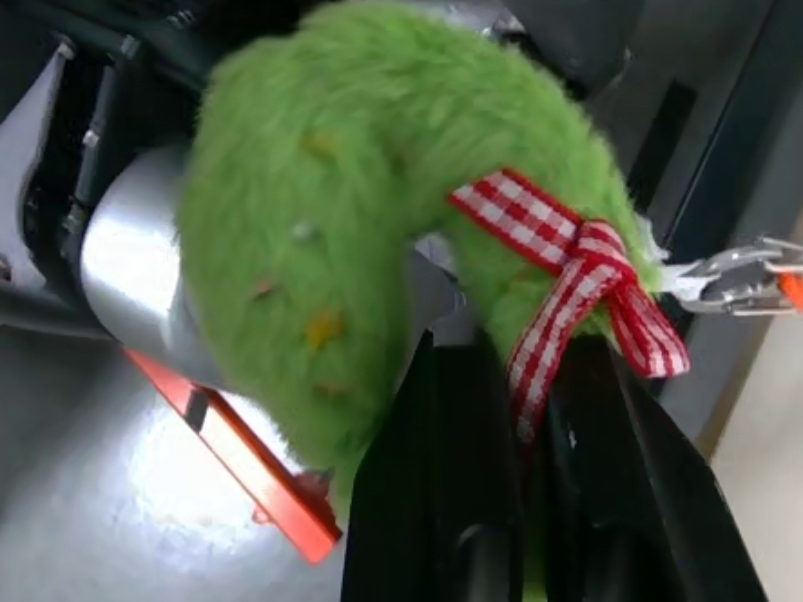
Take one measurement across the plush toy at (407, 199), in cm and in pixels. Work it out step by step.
Real size ≈ 5.7 cm
Endpoints: (209, 343), (559, 89)
Size in the image = √((559 − 209)² + (343 − 89)²) = 432 px
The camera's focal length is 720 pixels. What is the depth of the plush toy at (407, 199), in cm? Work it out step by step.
Depth = focal length × real size / size in the image = 720 × 5.7 / 432 = 9.5 cm
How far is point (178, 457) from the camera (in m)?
0.896
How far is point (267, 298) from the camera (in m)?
0.085
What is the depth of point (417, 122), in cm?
8.8
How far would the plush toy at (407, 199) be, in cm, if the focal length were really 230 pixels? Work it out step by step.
Depth = focal length × real size / size in the image = 230 × 5.7 / 432 = 3.0 cm
